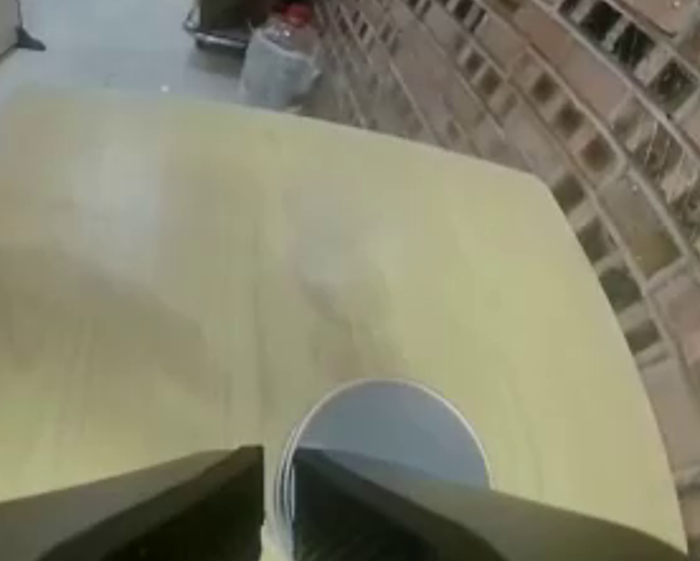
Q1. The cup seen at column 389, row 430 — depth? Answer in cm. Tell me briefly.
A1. About 14.2 cm from the camera.

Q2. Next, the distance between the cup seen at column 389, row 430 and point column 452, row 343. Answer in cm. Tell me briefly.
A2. About 15.3 cm.

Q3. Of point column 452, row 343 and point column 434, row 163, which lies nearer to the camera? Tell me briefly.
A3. Point column 452, row 343 is closest.

